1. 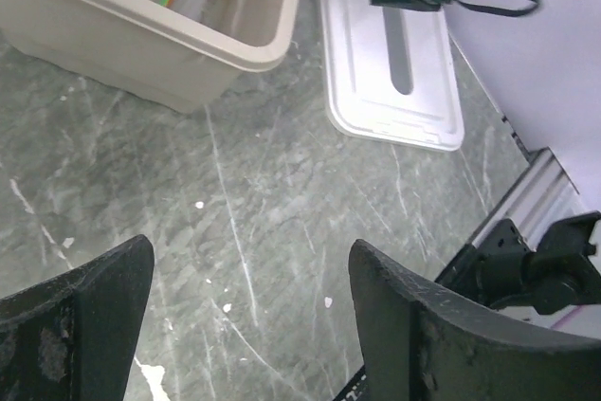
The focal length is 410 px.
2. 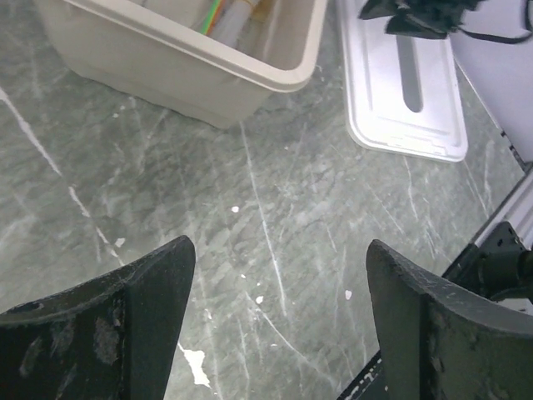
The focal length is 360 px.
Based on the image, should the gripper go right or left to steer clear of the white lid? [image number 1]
Left
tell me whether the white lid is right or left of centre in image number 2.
Right
